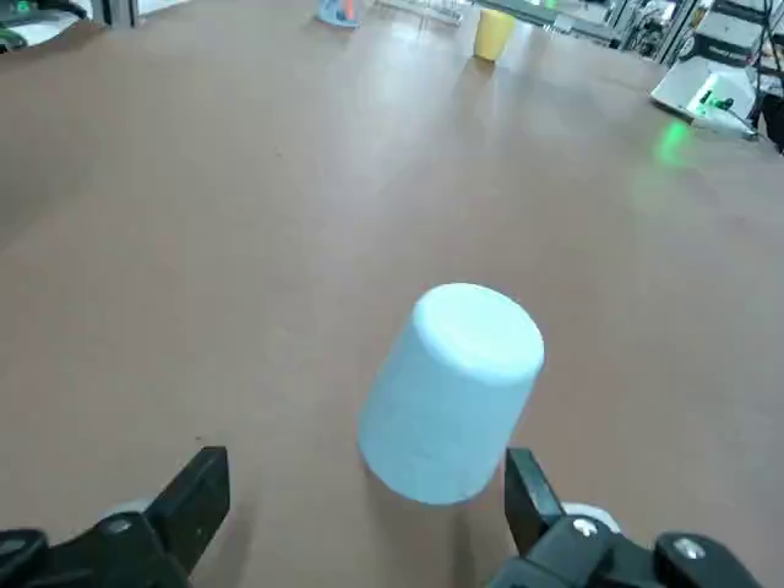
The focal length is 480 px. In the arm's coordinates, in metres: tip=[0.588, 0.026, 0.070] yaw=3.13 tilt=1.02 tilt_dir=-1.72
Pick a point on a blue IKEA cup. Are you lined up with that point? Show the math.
Blue IKEA cup: at (453, 392)
Going straight down, the gripper lands at: (340, 543)
Gap right in the picture ≈ 0.034 m
Gap up in the picture ≈ 0.034 m
Picture right, in the arm's axes = (cos(yaw), sin(yaw)) = (cos(3.13), sin(3.13)) = (-1.000, 0.012)
Picture up, in the arm's axes = (-sin(yaw), cos(yaw)) = (-0.012, -1.000)
Move = gap right · picture right + gap up · picture up = 0.034 · (-1.000, 0.012) + 0.034 · (-0.012, -1.000) = (-0.034, -0.034) m
Target = tip + move = (0.588, 0.026) + (-0.034, -0.034) = (0.554, -0.008) m
Distance to move = √((-0.034)² + (-0.034)²) = 0.048 m
Lined up (within 0.02 m)? 0.048 ≥ 0.02, so no
